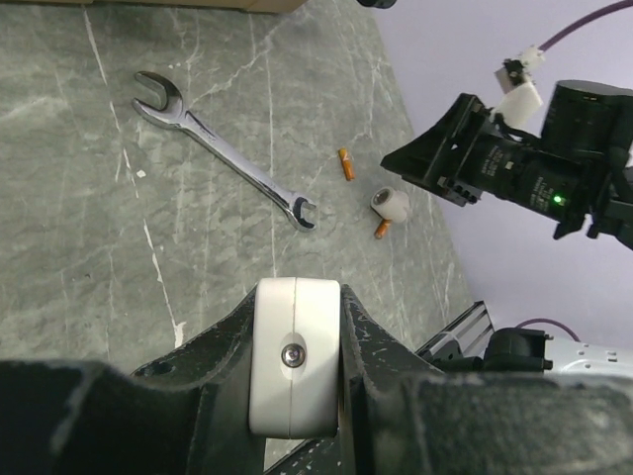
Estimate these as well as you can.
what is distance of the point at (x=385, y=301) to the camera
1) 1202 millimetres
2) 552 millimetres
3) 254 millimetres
2) 552 millimetres
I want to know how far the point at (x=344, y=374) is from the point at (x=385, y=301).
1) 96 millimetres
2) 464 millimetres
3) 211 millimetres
2) 464 millimetres
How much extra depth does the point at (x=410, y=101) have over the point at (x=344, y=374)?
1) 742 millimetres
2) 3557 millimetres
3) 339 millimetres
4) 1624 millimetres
1) 742 millimetres
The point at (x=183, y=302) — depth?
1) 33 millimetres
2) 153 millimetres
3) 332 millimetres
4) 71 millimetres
3) 332 millimetres
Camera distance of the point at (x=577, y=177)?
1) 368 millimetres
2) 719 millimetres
1) 368 millimetres
